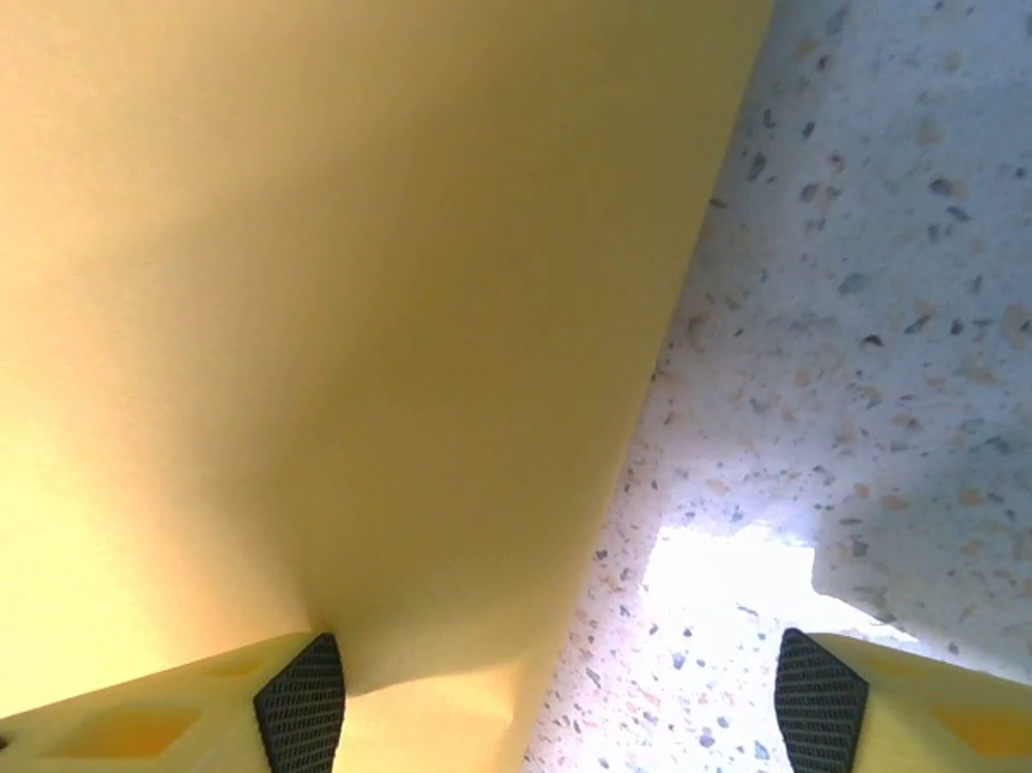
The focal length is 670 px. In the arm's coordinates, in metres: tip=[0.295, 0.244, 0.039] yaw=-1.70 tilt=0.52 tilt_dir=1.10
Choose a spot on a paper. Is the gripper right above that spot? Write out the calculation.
Paper: at (344, 260)
Going straight down, the gripper lands at: (642, 567)
Gap right in the picture ≈ -0.028 m
Gap up in the picture ≈ 0.055 m
Picture right, in the arm's axes = (cos(yaw), sin(yaw)) = (cos(-1.70), sin(-1.70)) = (-0.129, -0.992)
Picture up, in the arm's axes = (-sin(yaw), cos(yaw)) = (0.992, -0.129)
Move = gap right * picture right + gap up * picture up = -0.028 * (-0.129, -0.992) + 0.055 * (0.992, -0.129) = (0.058, 0.021) m
Goal = tip + move = (0.295, 0.244) + (0.058, 0.021) = (0.353, 0.265) m
Length of the move = sqrt(0.058^2 + 0.021^2) = 0.062 m
Lined up (within 0.02 m)? 0.062 >= 0.02, so no
